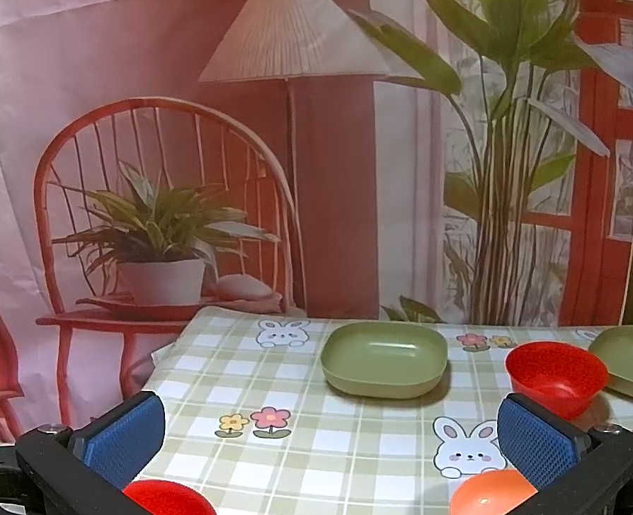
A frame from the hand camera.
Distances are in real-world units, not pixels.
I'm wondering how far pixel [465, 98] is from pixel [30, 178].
68.0 cm

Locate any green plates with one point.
[384, 360]

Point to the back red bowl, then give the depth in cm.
[556, 378], 56.3 cm

